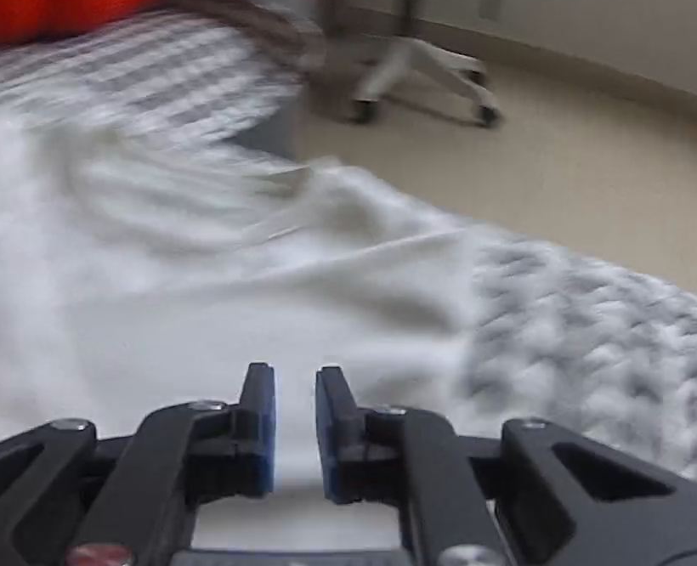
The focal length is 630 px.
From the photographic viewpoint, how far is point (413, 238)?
0.28 metres

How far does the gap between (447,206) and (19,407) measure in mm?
1065

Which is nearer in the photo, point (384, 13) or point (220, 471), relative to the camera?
point (220, 471)

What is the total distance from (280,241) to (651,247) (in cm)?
110.6

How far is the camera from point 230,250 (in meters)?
0.28

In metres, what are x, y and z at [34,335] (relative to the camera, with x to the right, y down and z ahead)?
(-0.115, 0.021, 0.212)

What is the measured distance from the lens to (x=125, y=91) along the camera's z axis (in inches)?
21.11

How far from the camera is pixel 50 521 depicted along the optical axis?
0.07 m

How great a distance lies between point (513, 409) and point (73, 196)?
0.23 m

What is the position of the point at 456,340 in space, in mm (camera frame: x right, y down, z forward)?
(40, 21, 232)

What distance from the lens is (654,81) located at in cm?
189.1

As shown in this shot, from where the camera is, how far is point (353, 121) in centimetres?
145.9

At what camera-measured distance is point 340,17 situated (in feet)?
6.64

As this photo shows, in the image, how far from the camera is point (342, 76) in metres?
1.69

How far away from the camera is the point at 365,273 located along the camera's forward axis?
10.33 inches

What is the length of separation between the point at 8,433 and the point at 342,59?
5.847ft

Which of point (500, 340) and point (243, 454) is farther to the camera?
point (500, 340)

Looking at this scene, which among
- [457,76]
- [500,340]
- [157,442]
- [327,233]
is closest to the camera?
[157,442]

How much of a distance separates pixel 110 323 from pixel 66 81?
363 mm

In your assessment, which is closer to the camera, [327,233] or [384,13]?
[327,233]

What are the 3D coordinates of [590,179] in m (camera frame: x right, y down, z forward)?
(0.566, -0.229, 1.385)

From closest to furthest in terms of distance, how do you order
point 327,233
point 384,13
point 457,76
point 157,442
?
point 157,442 < point 327,233 < point 457,76 < point 384,13

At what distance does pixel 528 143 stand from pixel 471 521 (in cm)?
154.5
